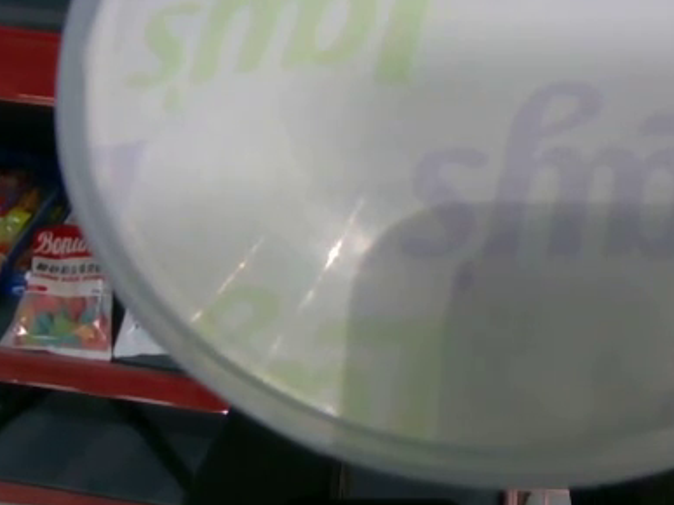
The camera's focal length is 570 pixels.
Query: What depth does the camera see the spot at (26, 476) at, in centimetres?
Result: About 100.9 centimetres from the camera.
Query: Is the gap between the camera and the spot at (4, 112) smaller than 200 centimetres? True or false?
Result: True
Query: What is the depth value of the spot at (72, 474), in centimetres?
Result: Its depth is about 100.4 centimetres.
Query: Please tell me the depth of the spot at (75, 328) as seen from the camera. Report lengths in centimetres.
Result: 68.8 centimetres, roughly.
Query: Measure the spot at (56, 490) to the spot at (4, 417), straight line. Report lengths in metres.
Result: Best guess: 0.165 metres.
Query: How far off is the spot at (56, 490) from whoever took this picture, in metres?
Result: Around 0.996 metres.
